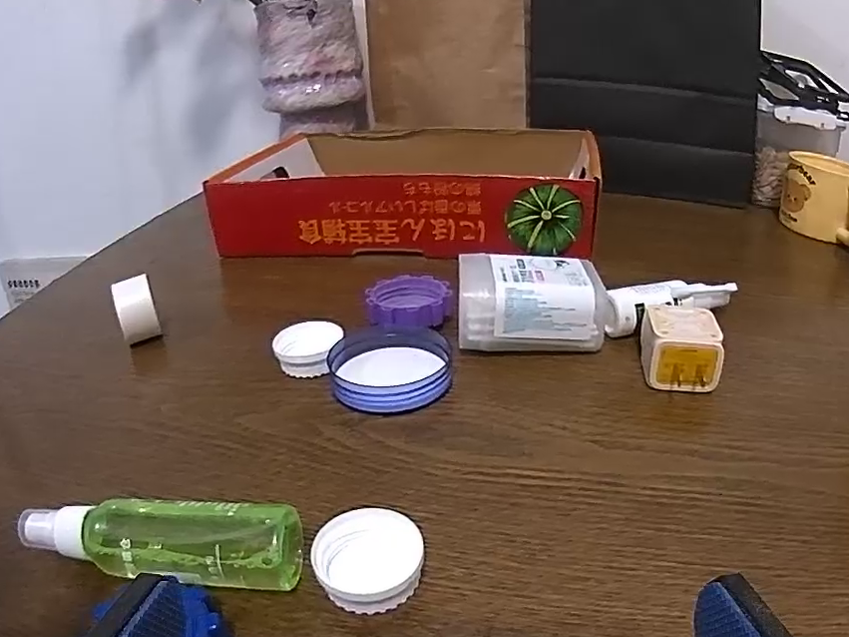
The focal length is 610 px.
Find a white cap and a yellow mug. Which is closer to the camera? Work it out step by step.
White cap: pixel (364, 550), depth ≈ 21.0 cm
Yellow mug: pixel (830, 204), depth ≈ 49.3 cm
Comparison: 21.0 < 49.3
Closer to the camera: white cap
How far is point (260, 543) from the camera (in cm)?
20.0
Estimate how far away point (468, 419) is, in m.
0.297
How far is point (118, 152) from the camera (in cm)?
87.2
